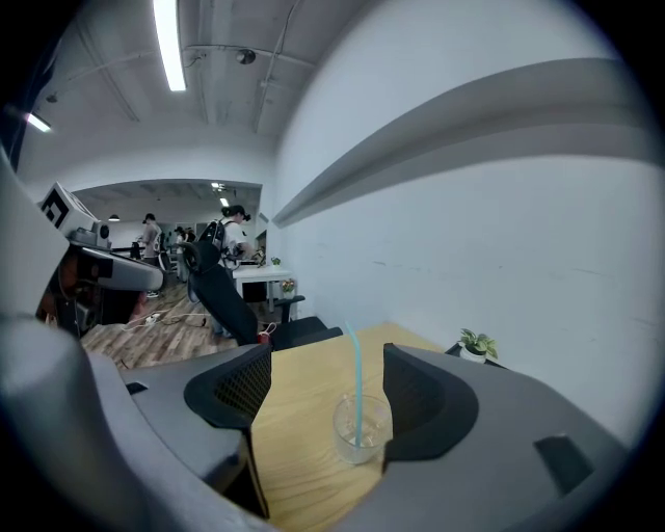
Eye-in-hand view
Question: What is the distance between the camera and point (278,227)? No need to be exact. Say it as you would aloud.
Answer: two thousand four hundred seventy-three millimetres

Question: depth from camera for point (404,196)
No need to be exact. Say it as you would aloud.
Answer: five hundred sixty-five millimetres

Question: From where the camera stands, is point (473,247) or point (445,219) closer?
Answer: point (473,247)

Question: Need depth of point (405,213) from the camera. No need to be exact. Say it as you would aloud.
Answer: five hundred sixty-eight millimetres

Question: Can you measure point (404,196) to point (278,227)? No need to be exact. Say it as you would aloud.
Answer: two thousand two hundred sixty-one millimetres

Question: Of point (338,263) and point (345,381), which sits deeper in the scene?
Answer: point (338,263)

